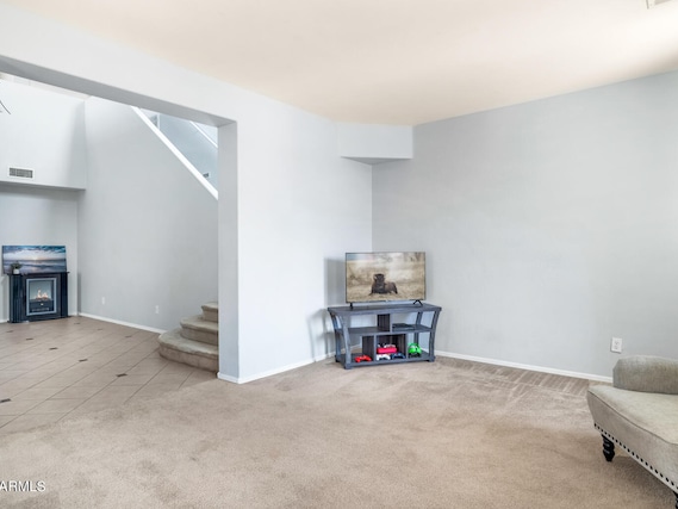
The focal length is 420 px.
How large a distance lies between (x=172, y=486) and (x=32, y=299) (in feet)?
22.0

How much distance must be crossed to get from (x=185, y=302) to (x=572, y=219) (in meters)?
4.87

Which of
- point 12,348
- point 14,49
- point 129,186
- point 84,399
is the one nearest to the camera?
point 14,49

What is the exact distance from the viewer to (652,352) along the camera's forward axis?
3612 millimetres

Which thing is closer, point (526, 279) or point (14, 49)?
point (14, 49)

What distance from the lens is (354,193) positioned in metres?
5.25

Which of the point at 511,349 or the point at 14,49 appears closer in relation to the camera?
the point at 14,49

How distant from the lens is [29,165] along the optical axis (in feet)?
23.1

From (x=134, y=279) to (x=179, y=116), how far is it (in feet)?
12.6

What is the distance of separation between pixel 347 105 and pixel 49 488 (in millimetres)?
3841

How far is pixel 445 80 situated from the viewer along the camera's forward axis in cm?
369

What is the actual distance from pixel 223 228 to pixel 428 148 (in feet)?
8.47

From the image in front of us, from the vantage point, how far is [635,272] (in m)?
3.70

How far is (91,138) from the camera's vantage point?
7.59 metres

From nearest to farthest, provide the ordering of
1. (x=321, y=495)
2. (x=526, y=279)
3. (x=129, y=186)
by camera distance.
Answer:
(x=321, y=495) < (x=526, y=279) < (x=129, y=186)

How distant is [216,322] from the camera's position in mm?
4897

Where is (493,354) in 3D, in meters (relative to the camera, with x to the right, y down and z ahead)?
(1.66, 1.07, 4.49)

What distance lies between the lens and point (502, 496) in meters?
2.07

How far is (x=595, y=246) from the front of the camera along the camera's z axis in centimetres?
389

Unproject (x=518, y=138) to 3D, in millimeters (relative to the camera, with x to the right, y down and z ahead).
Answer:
(1853, -1190, 4324)

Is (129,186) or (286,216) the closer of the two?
(286,216)

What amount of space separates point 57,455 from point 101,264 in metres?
5.52

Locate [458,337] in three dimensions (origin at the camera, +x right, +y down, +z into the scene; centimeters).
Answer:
(135, 94, 475)
